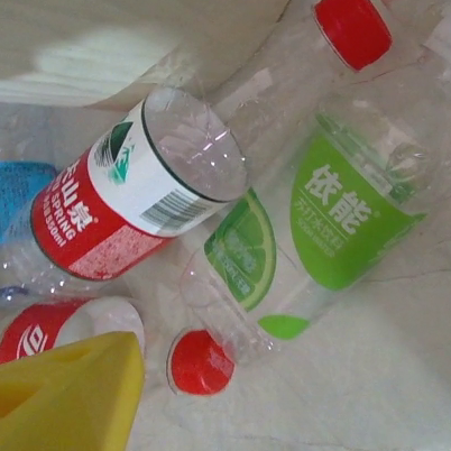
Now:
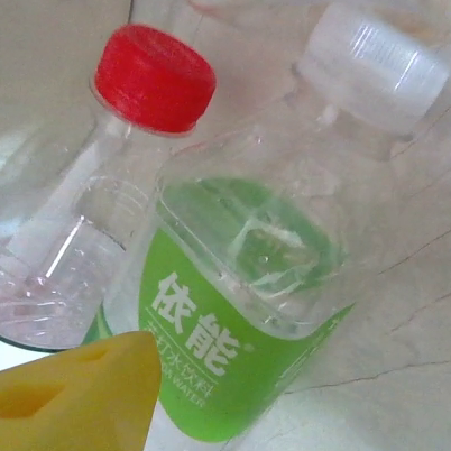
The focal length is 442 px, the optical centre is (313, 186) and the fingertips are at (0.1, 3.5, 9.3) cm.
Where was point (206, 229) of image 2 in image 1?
[361, 133]
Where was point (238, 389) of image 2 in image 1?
[359, 246]
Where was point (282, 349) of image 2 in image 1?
[394, 221]
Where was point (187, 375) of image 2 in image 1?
[325, 234]
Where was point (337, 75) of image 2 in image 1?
out of view
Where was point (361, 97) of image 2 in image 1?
out of view
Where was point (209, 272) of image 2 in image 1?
[356, 163]
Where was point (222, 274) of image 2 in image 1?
[365, 164]
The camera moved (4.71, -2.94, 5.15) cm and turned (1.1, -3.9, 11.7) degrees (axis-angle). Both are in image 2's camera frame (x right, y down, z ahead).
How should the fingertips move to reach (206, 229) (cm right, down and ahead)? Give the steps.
In image 1: (361, 133)
Lens distortion: small
Without the rotation = (361, 133) rotated by (-1.1, 3.9, -11.7) degrees = (380, 129)
Parallax in x = 380 - 206 = 174 px
Pixels from centre = 380 - 313 = 67 px
Depth = (focal length * move right - pixels from centre * move ahead) / parallax = (442 * 4.71 - 67 * 5.15) / 174 = (2081.82 - 345.05) / 174 = 1736.77 / 174 = 10.0 cm
Right of the camera = (x - centre x) * depth / focal length = (206 - 313) * 10.0 / 442 = -2.4 cm
Down from the camera = (y - centre y) * depth / focal length = (229 - 186) * 10.0 / 442 = 1.0 cm
Offset = (right, down, depth) - fingertips = (-2.4, 1.0, 10.0) - (0.1, 3.5, 9.3) = (-2.5, -2.5, 0.7) cm
Between the fingers? no
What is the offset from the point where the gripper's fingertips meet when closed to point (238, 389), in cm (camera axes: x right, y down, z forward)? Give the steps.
In image 1: (359, 246)
Lens distortion: small
Without the rotation = (359, 246) rotated by (-1.1, 3.9, -11.7) degrees = (402, 241)
Parallax in x = 402 - 238 = 164 px
Pixels from centre = 402 - 313 = 89 px
Depth = (focal length * move right - pixels from centre * move ahead) / parallax = (442 * 4.71 - 89 * 5.15) / 164 = (2081.82 - 458.35) / 164 = 1623.47 / 164 = 9.9 cm
Right of the camera = (x - centre x) * depth / focal length = (238 - 313) * 9.9 / 442 = -1.7 cm
Down from the camera = (y - centre y) * depth / focal length = (389 - 186) * 9.9 / 442 = 4.5 cm
Offset = (right, down, depth) - fingertips = (-1.7, 4.5, 9.9) - (0.1, 3.5, 9.3) = (-1.8, 1.0, 0.6) cm
Between the fingers? maybe
